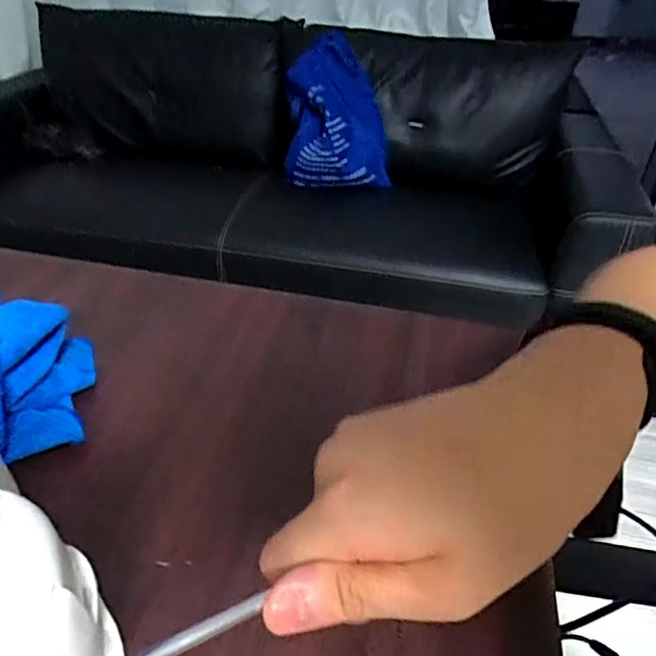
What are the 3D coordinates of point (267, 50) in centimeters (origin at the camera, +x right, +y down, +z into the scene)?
(-14.6, -67.3, 136.3)

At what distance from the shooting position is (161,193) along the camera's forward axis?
4.338ft

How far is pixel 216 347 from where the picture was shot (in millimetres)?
538

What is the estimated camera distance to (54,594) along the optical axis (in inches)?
5.22

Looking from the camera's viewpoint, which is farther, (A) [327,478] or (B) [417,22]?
(B) [417,22]

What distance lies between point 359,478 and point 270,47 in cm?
139.3

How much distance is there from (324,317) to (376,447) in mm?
370

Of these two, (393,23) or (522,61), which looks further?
(522,61)

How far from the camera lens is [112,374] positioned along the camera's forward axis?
0.500 meters

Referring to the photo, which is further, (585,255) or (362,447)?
(585,255)

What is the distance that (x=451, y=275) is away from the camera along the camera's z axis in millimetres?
1316

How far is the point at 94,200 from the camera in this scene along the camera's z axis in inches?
53.11

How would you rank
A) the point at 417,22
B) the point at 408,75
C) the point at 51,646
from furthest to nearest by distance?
the point at 408,75, the point at 417,22, the point at 51,646

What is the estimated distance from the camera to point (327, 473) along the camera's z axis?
0.596ft

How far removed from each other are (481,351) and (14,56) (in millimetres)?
2010

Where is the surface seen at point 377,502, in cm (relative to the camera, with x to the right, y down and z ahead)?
(1.5, 5.2, 16.8)

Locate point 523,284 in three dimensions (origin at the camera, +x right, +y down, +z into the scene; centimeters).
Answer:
(45.6, -10.3, 131.2)

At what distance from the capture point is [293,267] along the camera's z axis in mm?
1361

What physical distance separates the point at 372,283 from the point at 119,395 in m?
0.927

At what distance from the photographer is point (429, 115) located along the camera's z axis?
5.730 ft

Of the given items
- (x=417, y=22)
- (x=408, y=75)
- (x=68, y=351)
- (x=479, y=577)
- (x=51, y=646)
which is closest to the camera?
(x=51, y=646)

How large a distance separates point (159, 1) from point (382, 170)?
98.1 cm

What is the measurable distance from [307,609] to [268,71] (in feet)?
4.688
